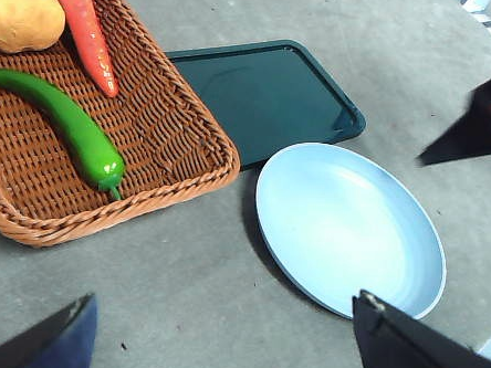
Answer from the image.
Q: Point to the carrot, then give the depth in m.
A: (x=81, y=7), 0.445 m
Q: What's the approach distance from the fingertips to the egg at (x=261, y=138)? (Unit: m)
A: There isn't an egg in this view.
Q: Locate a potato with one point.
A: (x=2, y=9)
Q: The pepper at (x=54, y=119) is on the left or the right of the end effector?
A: Confirmed: left.
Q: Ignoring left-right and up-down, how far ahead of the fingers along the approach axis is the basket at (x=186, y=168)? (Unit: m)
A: Estimated 0.297 m.
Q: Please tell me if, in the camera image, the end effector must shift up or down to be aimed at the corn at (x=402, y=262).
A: I don't see any corn in this image.
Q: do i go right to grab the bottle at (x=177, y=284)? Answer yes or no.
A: This photo doesn't show any bottle.
